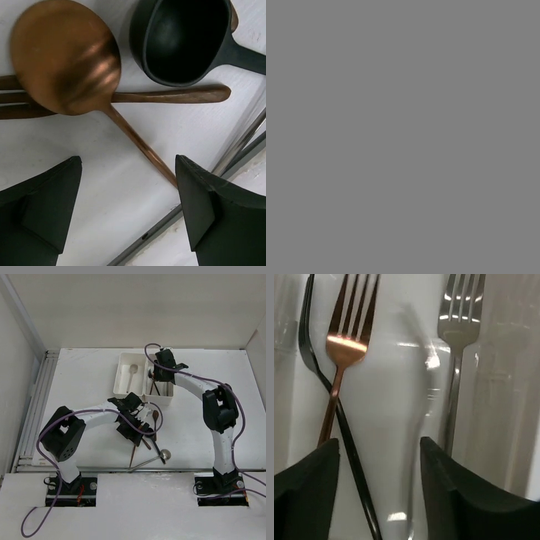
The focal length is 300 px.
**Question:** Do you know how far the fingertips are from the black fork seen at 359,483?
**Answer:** Something like 6.6 centimeters.

